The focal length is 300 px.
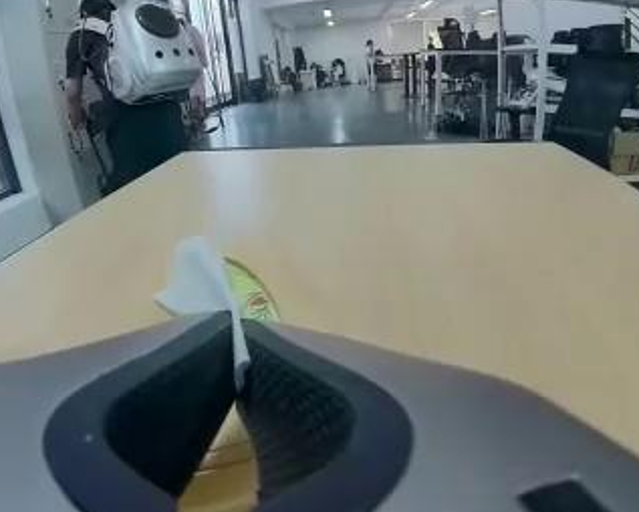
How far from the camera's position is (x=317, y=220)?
43.9 centimetres

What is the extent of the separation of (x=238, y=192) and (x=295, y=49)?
494.9 cm

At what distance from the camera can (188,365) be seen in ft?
0.30

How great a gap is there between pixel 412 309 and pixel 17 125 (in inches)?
95.95

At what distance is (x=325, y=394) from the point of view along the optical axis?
0.09 meters

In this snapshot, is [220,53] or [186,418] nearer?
[186,418]

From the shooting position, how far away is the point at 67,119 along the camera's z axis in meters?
1.28

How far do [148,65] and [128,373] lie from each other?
1.15 m

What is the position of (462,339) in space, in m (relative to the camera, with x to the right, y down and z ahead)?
(0.118, 0.071, 0.259)

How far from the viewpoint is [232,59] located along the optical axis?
4037 mm

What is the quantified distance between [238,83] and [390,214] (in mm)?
4735

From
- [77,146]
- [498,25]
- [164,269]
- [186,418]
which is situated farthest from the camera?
[498,25]

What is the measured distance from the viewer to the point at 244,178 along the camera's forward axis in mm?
588

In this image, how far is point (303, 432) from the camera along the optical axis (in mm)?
95

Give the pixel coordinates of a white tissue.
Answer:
[196, 275]

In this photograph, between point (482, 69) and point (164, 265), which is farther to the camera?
point (482, 69)

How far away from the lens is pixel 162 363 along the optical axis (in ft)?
0.27

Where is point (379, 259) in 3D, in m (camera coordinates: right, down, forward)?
(0.068, 0.004, 0.358)
